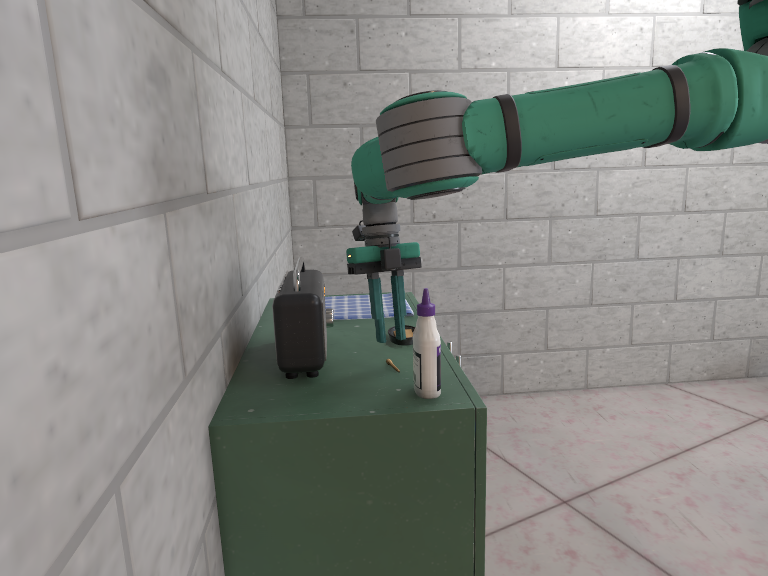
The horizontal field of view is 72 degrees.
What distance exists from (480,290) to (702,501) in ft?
4.040

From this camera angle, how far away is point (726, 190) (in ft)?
8.604

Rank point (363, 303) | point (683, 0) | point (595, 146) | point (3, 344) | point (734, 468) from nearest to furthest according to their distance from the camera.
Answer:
point (3, 344)
point (595, 146)
point (363, 303)
point (734, 468)
point (683, 0)

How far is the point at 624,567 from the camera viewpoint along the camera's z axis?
156.0 centimetres

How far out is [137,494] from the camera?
1.679 ft

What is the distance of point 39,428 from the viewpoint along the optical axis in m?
0.352

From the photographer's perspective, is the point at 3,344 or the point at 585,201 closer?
the point at 3,344

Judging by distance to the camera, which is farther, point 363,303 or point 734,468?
point 734,468

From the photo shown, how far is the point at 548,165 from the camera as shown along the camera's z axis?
2.512 m

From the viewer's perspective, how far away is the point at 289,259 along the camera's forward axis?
2291mm

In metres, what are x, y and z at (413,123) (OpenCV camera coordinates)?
(0.030, -0.166, 0.537)

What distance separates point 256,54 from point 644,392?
2.404m

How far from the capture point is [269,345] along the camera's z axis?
1.137 m

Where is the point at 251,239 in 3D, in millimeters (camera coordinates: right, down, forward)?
(-319, -117, 1283)

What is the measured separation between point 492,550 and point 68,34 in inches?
66.64

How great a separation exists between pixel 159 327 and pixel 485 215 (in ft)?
6.919

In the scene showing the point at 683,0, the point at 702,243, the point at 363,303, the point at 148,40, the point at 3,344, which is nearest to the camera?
the point at 3,344

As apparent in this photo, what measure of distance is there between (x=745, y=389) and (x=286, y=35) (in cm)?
281.4

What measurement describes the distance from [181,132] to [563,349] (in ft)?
7.843

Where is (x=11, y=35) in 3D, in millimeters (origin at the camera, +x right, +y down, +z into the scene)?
(-239, -162, 342)

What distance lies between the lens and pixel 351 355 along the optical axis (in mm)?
1061

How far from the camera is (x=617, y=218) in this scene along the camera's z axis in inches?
102.40
